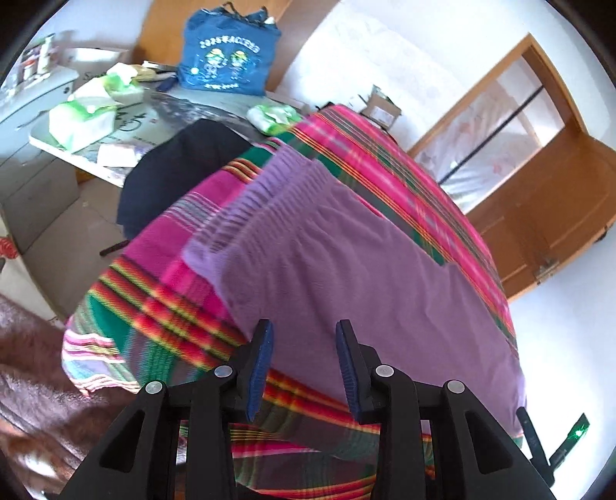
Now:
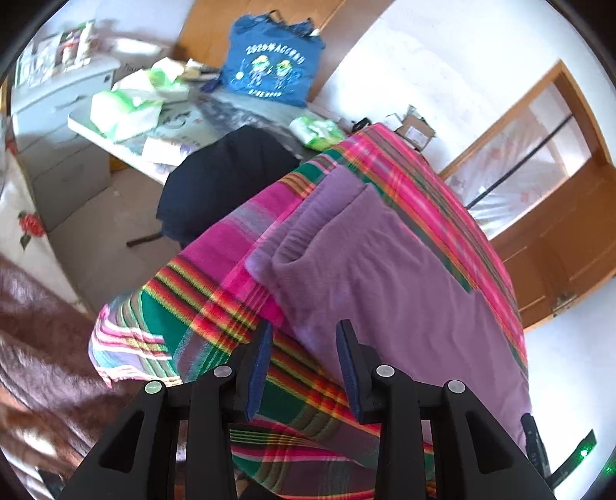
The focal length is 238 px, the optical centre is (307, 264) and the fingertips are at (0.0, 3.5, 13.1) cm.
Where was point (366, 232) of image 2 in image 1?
[312, 209]
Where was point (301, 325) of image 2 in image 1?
[240, 314]
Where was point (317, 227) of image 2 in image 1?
[253, 209]
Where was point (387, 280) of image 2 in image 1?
[341, 260]
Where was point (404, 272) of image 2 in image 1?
[362, 249]
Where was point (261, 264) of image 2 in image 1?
[196, 254]
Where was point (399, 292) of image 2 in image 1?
[356, 271]
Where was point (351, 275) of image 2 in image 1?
[297, 257]
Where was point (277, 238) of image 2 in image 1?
[213, 226]
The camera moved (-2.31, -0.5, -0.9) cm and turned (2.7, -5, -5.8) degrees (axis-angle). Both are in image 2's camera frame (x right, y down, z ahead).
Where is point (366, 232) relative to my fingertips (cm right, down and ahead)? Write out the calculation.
Match in image 1: (312, 209)
Lens distortion: small
Without the rotation = (312, 209) rotated by (-2.7, 5, 5.8) degrees = (338, 222)
Parallax in x = 338 − 366 = -28 px
Pixels from centre = 338 − 307 = 31 px
Depth = (focal length × move right − pixels from centre × move ahead) ÷ parallax = (238 × (-2.31) − 31 × (-0.9)) ÷ (-28) = (-549.78 − (-27.9)) ÷ (-28) = -521.88 ÷ (-28) = 18.6 cm
Right of the camera = (x − centre x) × depth ÷ focal length = (366 − 307) × 18.6 ÷ 238 = 4.6 cm
Down from the camera = (y − centre y) × depth ÷ focal length = (232 − 264) × 18.6 ÷ 238 = -2.5 cm
From the fingertips = (right, down, depth) − fingertips = (4.6, -2.5, 18.6) − (0.0, 3.5, 13.1) = (4.6, -6.0, 5.5) cm
Between the fingers? no
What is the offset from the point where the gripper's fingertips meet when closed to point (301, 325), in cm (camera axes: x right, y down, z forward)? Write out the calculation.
Match in image 1: (240, 314)
Lens distortion: small
Without the rotation = (240, 314) rotated by (-2.7, 5, 5.8) degrees = (256, 319)
Parallax in x = 256 − 301 = -45 px
Pixels from centre = 256 − 307 = -51 px
Depth = (focal length × move right − pixels from centre × move ahead) ÷ parallax = (238 × (-2.31) − (-51) × (-0.9)) ÷ (-45) = (-549.78 − 45.9) ÷ (-45) = -595.68 ÷ (-45) = 13.2 cm
Right of the camera = (x − centre x) × depth ÷ focal length = (301 − 307) × 13.2 ÷ 238 = -0.3 cm
Down from the camera = (y − centre y) × depth ÷ focal length = (325 − 264) × 13.2 ÷ 238 = 3.4 cm
From the fingertips = (right, down, depth) − fingertips = (-0.3, 3.4, 13.2) − (0.0, 3.5, 13.1) = (-0.3, -0.1, 0.1) cm
Between the fingers? yes
